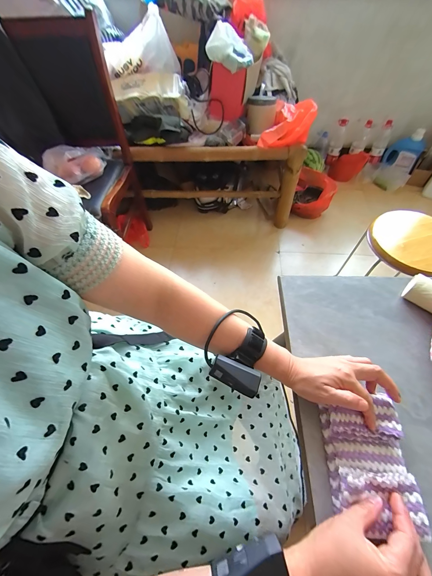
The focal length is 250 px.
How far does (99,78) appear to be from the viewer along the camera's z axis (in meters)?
0.869

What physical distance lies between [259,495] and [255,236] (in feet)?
3.808

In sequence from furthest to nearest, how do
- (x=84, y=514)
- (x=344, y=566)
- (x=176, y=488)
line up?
(x=176, y=488), (x=84, y=514), (x=344, y=566)

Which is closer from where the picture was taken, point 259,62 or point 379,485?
point 379,485

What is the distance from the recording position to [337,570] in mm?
241

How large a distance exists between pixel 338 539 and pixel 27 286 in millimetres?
397

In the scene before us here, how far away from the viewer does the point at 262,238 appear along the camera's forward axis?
136.7 cm

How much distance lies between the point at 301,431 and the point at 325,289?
10.34 inches

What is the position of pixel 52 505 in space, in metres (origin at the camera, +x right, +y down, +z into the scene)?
(-0.194, 0.257, 0.290)

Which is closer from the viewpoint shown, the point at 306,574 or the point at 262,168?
the point at 306,574

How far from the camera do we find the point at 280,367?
1.171 ft

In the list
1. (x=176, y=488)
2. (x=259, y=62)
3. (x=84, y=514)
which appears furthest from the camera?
(x=259, y=62)

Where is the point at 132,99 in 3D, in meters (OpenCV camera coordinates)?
(-0.355, -0.802, 1.042)

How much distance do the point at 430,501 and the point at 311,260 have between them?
1112 millimetres

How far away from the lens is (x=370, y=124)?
1534 millimetres

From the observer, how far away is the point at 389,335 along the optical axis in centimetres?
43.6

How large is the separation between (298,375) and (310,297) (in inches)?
7.42

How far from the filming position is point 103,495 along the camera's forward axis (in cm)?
30.3

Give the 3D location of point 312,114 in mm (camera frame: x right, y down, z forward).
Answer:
(402, -723, 1023)

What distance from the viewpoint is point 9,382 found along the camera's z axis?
20.2cm

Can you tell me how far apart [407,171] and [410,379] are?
1814 millimetres

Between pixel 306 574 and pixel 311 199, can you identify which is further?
pixel 311 199

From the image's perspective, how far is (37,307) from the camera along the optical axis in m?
0.218
